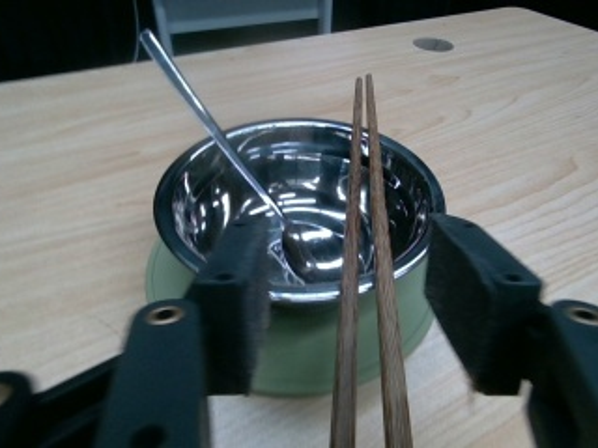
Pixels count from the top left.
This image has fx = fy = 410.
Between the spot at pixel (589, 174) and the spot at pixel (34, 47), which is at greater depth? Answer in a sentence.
The spot at pixel (34, 47) is the more distant one.
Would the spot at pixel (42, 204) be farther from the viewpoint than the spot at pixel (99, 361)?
yep
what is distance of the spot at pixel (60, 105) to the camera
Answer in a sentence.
I'd estimate 14.2 inches.
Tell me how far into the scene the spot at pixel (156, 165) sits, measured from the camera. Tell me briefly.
11.7 inches, roughly.
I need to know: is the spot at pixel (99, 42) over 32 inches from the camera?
yep
